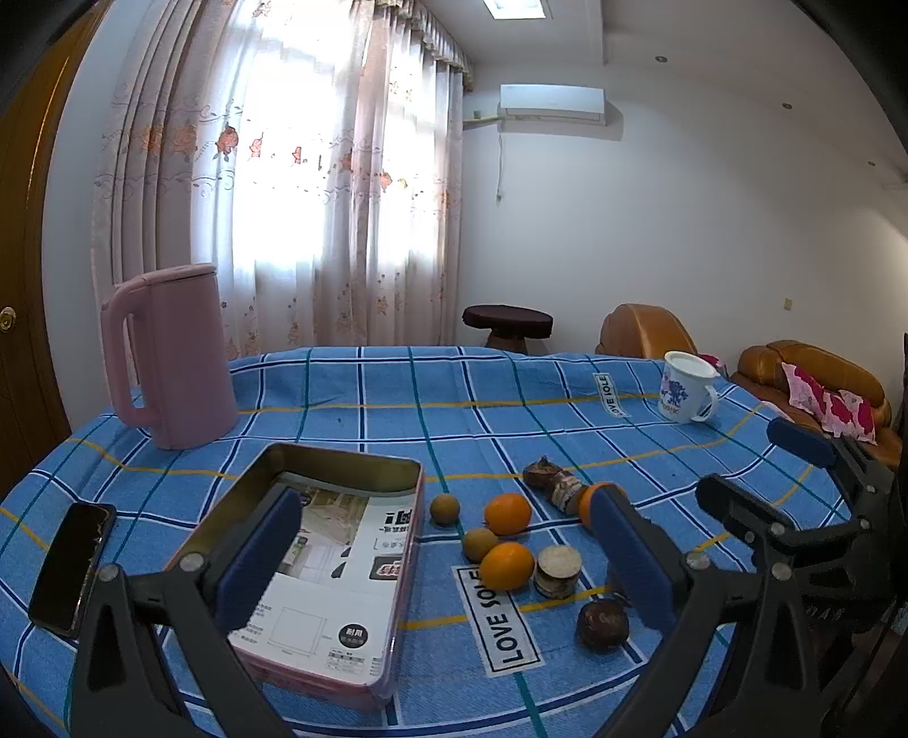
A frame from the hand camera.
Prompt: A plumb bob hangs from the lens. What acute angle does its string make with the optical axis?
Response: Roughly 70°.

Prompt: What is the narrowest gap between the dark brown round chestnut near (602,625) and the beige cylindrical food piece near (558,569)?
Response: Roughly 2.2 cm.

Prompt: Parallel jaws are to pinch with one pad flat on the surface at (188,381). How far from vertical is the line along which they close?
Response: Roughly 85°.

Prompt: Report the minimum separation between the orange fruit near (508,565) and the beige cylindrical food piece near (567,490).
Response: Roughly 7.9 cm.

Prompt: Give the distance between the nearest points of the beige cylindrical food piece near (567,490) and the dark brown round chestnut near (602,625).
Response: Roughly 10.8 cm.

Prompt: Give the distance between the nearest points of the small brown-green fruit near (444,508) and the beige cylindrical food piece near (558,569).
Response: Roughly 8.5 cm.

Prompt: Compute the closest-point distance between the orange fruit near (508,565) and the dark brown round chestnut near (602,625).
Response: Roughly 4.6 cm.

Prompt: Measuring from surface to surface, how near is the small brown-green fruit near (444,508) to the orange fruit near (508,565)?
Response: Roughly 6.1 cm.

